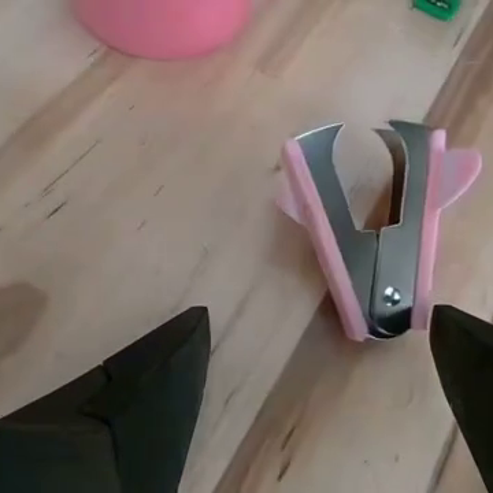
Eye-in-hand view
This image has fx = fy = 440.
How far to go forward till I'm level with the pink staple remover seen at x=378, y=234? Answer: ~1.3 cm
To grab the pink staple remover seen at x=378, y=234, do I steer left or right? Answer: right
